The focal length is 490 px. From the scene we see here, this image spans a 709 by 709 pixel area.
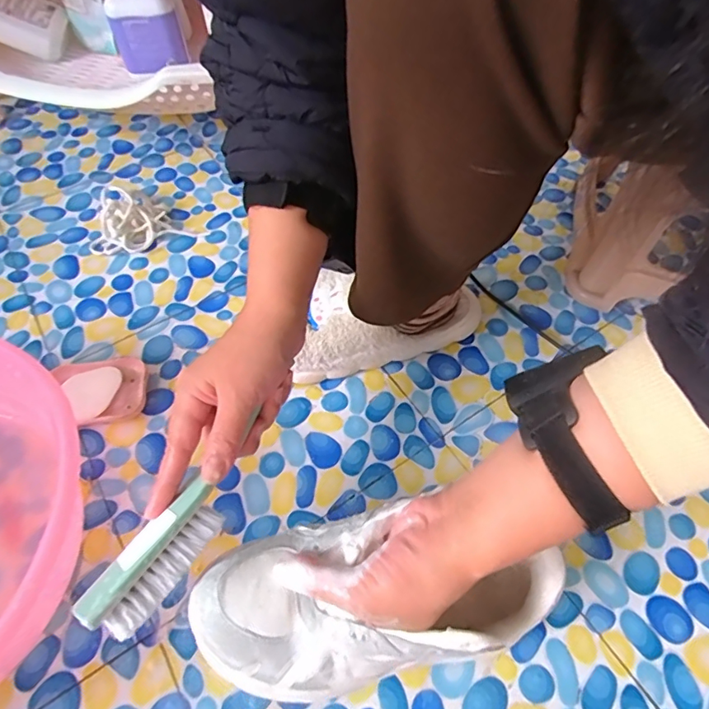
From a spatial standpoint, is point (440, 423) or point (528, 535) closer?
point (528, 535)

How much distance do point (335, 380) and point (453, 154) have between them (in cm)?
33.4

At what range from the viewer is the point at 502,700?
386 millimetres

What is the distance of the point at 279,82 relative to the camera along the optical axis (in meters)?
0.30

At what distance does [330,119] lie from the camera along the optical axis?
0.32m

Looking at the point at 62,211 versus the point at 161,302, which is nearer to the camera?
the point at 161,302

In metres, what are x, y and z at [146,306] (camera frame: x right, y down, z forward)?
(-0.248, -0.058, 0.600)

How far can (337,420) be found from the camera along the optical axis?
1.683ft

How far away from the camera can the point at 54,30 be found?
727 millimetres

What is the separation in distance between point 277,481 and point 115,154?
1.935 ft

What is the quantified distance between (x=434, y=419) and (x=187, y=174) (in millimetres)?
522

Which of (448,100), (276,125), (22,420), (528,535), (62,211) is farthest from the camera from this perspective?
(62,211)

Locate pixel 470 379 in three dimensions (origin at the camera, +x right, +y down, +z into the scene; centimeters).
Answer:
(12.8, 2.7, 53.6)

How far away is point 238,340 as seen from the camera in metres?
0.34

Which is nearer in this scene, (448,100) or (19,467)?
(448,100)

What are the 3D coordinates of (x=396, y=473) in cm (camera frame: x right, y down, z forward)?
(4.1, 11.5, 48.1)

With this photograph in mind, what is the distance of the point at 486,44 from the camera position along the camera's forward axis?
0.18m

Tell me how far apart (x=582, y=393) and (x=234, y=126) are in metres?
0.28

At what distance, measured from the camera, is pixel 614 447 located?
24.3cm

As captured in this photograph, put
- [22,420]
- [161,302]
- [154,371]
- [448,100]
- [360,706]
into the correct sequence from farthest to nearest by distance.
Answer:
1. [161,302]
2. [154,371]
3. [22,420]
4. [360,706]
5. [448,100]

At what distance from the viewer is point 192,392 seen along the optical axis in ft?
1.11

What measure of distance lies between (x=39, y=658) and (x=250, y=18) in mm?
484

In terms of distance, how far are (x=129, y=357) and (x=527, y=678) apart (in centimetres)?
48.3
